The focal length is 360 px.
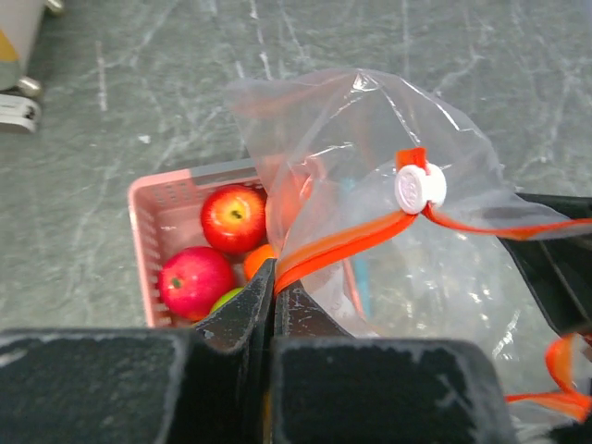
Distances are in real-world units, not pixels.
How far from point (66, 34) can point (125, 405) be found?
23.70 inches

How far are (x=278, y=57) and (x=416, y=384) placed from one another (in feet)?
1.833

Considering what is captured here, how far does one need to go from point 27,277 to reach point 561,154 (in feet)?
2.527

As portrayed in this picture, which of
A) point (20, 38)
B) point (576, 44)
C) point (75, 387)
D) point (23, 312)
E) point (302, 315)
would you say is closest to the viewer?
point (75, 387)

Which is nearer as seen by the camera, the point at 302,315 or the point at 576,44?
the point at 302,315

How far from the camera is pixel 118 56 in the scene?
0.487 metres

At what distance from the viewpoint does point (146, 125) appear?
0.472 m

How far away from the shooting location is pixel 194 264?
37.1 centimetres

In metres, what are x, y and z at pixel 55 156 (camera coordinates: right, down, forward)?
(-0.297, -0.084, 0.443)

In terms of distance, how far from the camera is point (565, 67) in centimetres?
61.7

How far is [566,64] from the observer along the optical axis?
61.9 cm

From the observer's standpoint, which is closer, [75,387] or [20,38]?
[75,387]

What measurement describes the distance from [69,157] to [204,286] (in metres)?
0.251

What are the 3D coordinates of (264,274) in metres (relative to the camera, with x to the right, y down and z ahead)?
(-0.011, 0.017, 0.125)

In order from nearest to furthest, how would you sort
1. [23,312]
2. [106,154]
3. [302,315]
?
[302,315] < [23,312] < [106,154]

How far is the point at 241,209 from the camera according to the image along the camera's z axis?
394mm

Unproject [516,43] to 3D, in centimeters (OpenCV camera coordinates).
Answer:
(37.8, -31.0, 61.1)

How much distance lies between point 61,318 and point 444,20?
0.705 m

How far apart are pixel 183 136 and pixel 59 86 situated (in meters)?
0.171

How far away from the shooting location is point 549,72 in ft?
1.998

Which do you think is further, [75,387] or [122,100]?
[122,100]

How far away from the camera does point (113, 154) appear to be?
1.496 feet

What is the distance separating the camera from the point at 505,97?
0.581m
